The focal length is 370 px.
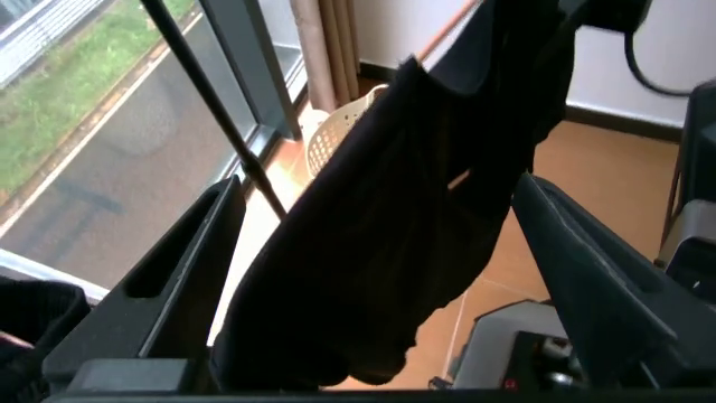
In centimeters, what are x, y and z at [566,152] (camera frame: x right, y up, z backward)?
(83.8, 19.8, -143.3)

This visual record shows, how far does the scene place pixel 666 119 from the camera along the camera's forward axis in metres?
1.352

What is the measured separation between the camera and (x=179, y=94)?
3.729 feet

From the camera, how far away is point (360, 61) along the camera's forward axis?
166.2 centimetres

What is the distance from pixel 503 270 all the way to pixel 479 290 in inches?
4.59

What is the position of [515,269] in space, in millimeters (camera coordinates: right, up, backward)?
(554, -232, -1258)

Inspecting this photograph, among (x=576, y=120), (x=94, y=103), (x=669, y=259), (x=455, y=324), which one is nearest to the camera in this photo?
(x=669, y=259)

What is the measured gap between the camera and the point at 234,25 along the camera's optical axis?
1.134 metres

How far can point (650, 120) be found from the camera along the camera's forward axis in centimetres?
138.0

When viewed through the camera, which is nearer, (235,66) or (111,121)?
(111,121)

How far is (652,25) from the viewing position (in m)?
1.115

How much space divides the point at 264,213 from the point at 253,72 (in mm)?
543

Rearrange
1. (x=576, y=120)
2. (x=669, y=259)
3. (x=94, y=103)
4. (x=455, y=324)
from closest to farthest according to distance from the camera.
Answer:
(x=669, y=259) < (x=94, y=103) < (x=455, y=324) < (x=576, y=120)

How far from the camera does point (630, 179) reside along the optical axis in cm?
134.8

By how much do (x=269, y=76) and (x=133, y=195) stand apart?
0.595 m

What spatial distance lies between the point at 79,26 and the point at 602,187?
1.681 meters

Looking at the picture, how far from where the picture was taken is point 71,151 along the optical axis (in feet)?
2.910

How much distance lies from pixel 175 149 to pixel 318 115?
655mm

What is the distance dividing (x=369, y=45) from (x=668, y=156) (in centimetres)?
126.3

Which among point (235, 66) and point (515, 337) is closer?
point (515, 337)

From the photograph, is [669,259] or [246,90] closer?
[669,259]

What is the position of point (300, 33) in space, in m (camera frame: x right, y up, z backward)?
(-0.198, 0.605, -1.288)

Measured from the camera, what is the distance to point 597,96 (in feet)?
4.552
